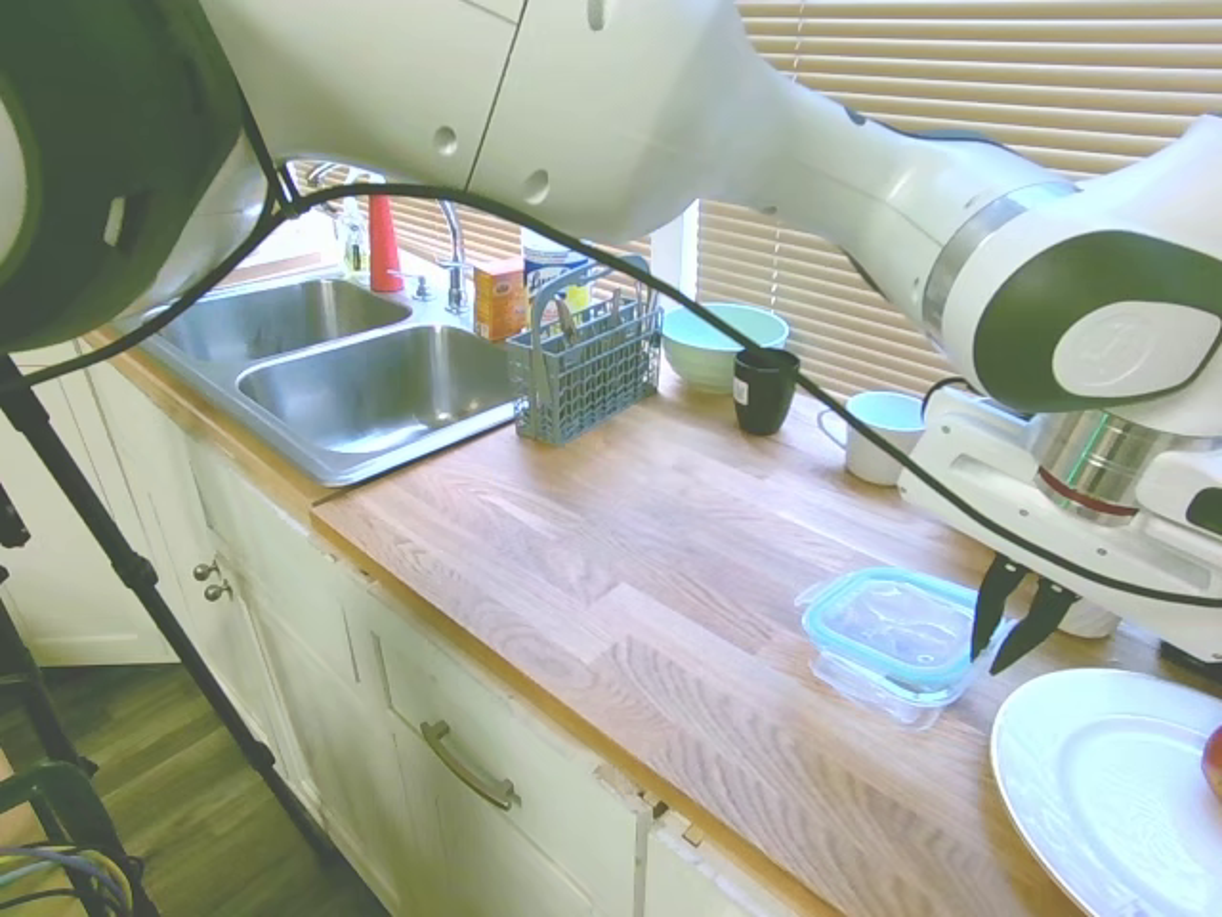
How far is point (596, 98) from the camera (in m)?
0.221
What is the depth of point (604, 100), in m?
0.222
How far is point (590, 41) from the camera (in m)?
0.214
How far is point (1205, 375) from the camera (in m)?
0.313
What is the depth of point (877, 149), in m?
0.370
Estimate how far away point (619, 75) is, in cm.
22.0
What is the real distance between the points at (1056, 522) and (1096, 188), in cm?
19.9
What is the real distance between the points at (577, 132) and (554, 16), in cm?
3.1
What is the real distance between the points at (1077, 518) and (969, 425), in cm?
7.8
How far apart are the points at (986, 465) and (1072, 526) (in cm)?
5.6
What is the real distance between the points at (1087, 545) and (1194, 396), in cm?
11.1
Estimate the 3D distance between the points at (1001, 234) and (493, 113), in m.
0.217
